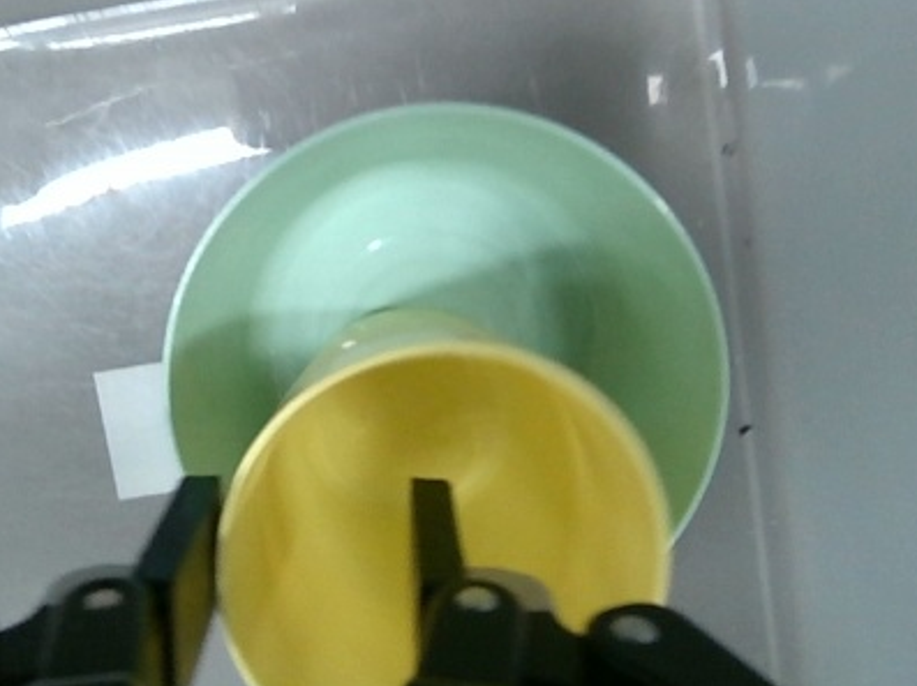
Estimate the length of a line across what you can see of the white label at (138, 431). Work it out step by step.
Actual span ≈ 3.4 cm
Edges: (127, 369), (150, 494)
Apparent span = sqrt((150 - 127)^2 + (494 - 369)^2) = 127 px
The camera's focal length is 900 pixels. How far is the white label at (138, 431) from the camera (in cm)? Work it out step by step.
Depth = focal length * actual span / apparent span = 900 * 3.4 / 127 = 24.1 cm
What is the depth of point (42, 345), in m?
0.234
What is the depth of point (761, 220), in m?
0.227
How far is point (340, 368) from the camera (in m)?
0.150
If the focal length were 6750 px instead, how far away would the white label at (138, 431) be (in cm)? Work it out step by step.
Depth = focal length * actual span / apparent span = 6750 * 3.4 / 127 = 180.7 cm
